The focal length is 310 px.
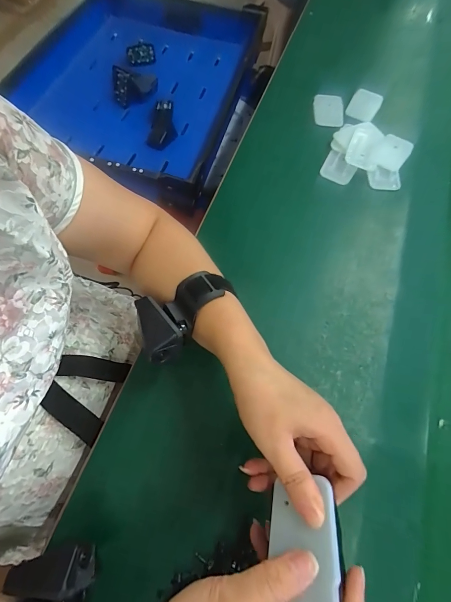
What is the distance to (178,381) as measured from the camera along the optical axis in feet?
1.029

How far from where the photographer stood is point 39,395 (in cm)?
25.3

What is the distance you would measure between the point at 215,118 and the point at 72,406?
0.663m

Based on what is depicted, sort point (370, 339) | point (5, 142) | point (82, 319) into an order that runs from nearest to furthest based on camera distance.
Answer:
point (5, 142) < point (370, 339) < point (82, 319)

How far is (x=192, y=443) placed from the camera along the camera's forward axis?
304 millimetres

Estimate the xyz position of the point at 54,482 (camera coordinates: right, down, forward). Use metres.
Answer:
(-0.176, 0.187, 0.324)

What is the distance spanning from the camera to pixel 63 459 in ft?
1.062

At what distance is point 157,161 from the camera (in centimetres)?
67.0

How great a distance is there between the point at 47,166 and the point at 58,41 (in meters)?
0.816

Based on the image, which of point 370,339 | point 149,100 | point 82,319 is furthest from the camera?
point 149,100

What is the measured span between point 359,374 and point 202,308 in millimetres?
185

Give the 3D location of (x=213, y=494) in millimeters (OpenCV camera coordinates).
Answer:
(-11, 175, 286)

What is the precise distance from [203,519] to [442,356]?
1.020 ft

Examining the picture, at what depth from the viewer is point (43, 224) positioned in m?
0.208

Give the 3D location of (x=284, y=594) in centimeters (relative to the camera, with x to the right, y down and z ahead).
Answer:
(3.2, 16.1, 17.4)

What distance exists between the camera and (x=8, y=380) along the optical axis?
22.4 cm

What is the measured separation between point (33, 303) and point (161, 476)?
19.1 cm

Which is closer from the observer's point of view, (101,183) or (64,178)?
(64,178)

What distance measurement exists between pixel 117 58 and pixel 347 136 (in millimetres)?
645

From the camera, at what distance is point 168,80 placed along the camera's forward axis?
0.757 metres

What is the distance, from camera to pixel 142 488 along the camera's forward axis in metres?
0.285

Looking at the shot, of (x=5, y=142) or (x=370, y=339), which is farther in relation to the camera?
(x=370, y=339)

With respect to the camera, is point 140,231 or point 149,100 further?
point 149,100
